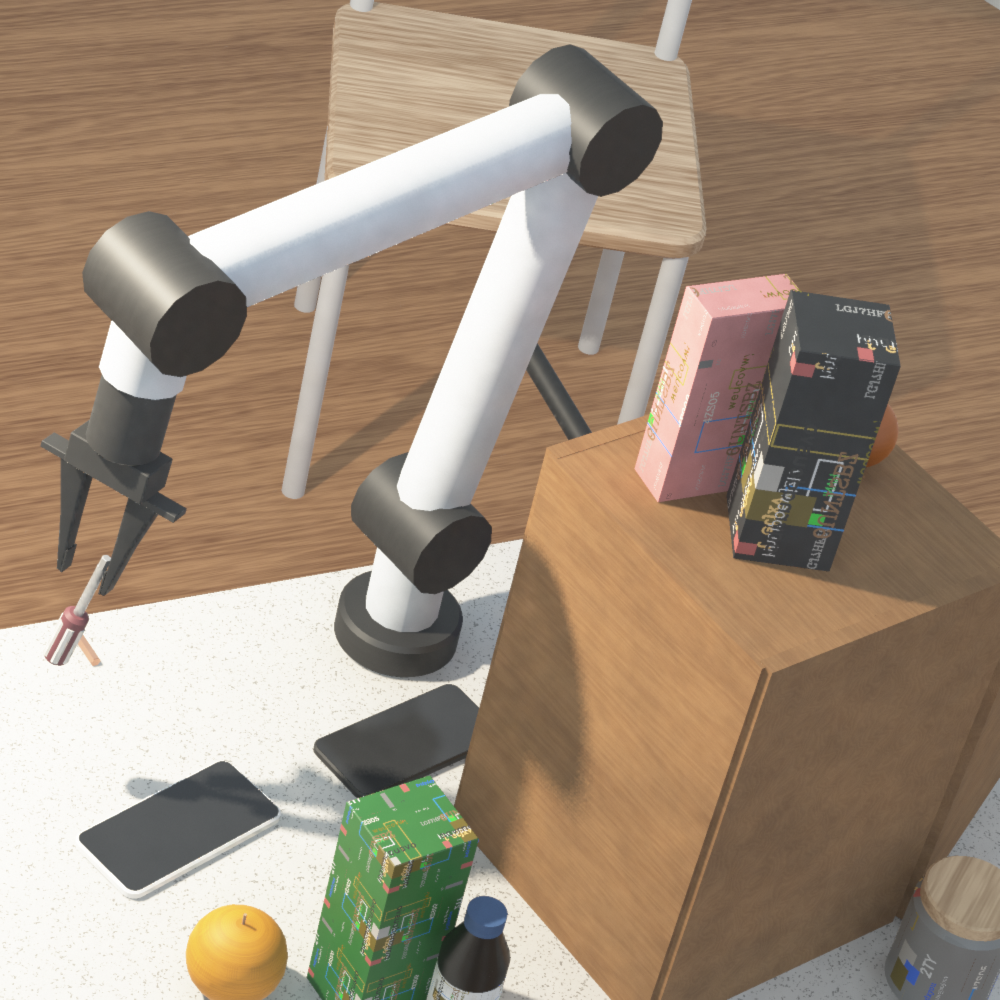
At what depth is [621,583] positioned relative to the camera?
2214mm

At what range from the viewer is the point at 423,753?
252.7 cm

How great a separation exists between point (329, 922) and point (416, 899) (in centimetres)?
9.5

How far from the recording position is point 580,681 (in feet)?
7.51

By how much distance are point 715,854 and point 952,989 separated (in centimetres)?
28.4

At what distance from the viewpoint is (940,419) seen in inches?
161.29

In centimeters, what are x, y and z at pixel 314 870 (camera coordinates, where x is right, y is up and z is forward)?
(-14.6, -29.2, 241.5)

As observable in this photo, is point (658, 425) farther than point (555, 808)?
No

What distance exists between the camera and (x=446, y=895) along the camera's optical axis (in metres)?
2.23

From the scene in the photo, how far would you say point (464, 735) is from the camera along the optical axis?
8.374 ft

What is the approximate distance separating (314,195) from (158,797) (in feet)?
1.71

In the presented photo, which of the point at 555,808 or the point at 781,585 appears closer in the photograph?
the point at 781,585

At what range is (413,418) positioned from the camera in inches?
152.81

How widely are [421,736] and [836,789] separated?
41.1cm

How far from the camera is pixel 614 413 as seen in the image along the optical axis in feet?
13.02

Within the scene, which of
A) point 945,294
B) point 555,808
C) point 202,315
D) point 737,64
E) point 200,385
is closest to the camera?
point 202,315

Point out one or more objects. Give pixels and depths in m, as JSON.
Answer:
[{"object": "phone", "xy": [177, 829], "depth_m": 2.409}]

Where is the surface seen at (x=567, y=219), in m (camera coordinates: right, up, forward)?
(0.052, 0.217, 2.373)
